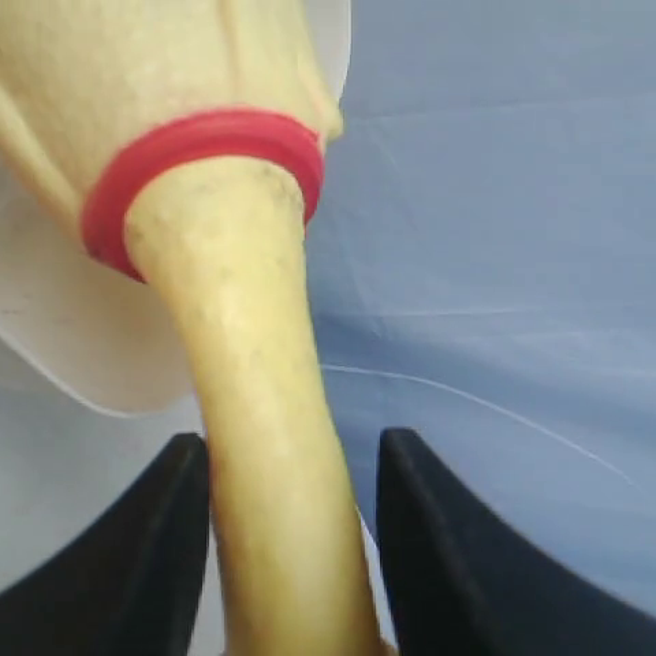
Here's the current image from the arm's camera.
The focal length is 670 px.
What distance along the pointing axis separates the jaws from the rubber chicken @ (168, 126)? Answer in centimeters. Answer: 1.6
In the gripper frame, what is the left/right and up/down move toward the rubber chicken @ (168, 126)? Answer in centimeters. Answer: left 2.1 / up 5.9
